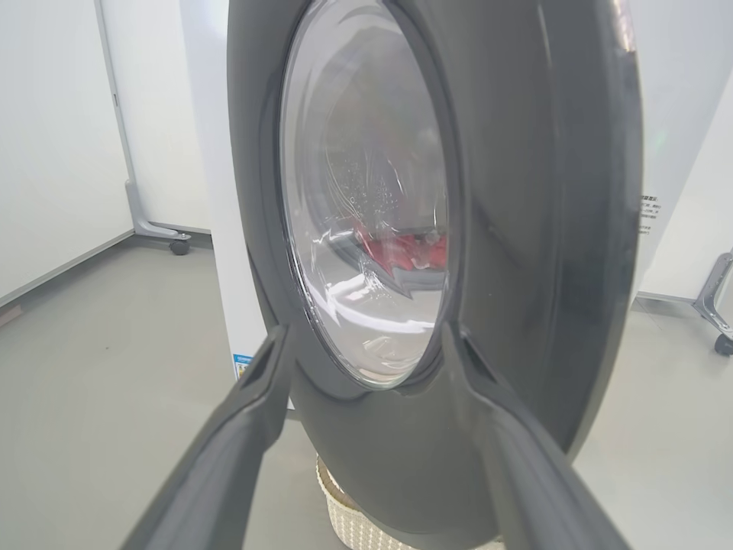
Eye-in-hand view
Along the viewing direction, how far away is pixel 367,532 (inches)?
about 17 in
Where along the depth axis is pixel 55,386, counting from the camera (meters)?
about 0.69 m
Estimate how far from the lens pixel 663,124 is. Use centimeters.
about 39 cm
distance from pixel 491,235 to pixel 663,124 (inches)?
about 16 in
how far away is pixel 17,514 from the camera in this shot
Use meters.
about 0.47 m
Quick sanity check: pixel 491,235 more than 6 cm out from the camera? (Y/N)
Y
